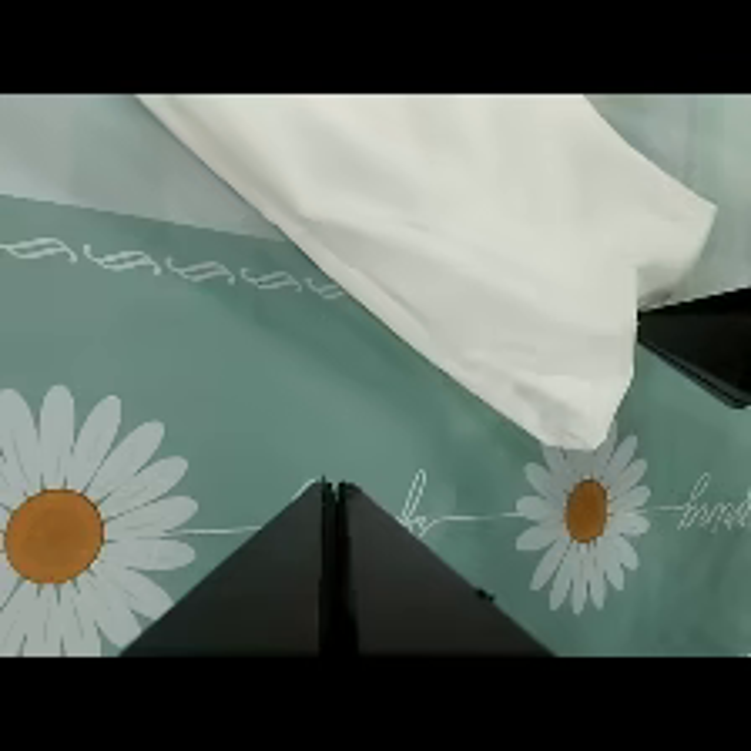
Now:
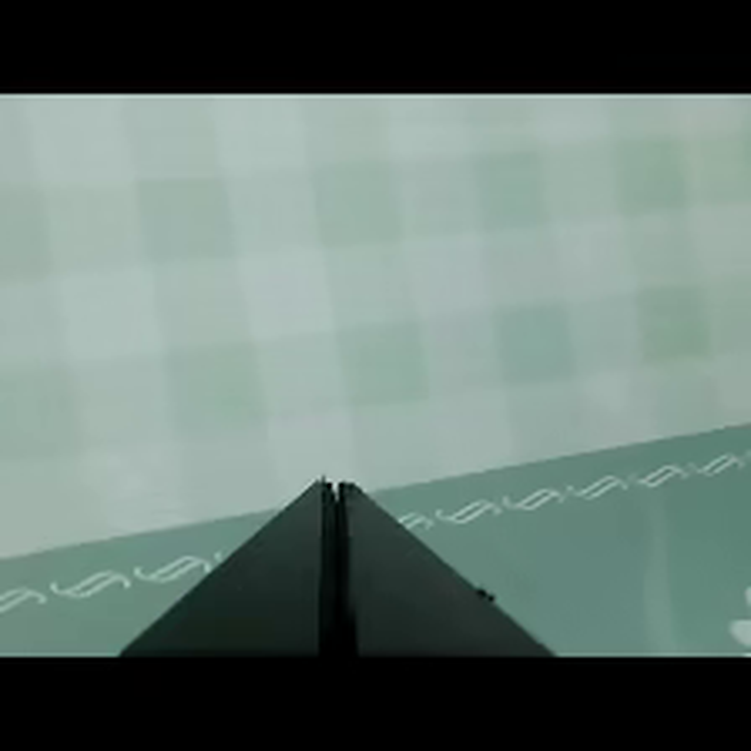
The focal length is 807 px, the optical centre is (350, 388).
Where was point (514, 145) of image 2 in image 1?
out of view
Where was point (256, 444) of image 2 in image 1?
[144, 138]
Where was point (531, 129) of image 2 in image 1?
out of view
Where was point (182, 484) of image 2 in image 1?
[58, 150]
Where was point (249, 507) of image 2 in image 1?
[125, 201]
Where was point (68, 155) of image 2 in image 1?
out of view
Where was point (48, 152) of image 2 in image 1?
out of view
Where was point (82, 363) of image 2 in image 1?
out of view
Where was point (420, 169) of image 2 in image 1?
out of view
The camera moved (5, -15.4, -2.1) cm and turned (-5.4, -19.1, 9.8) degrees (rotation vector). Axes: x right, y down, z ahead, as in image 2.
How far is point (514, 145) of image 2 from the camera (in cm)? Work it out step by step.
In image 1: out of view, so can't triangulate
Estimated depth ≈ 39.3 cm
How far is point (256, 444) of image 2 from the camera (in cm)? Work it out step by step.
In image 1: (144, 138)
Lens distortion: small
With the camera's turn undone = (144, 138) rotated by (5.4, 19.1, -9.8) degrees = (369, 79)
Disparity in y = 79 - 444 = -365 px
Pixels from centre = 79 - 388 = -309 px
Depth = (focal length * move down - pixels from centre * move ahead) / disparity = (807 * (-15.4) - (-309) * (-2.1)) / (-365) = (-12427.8 - 648.9) / (-365) = -13076.7 / (-365) = 35.8 cm
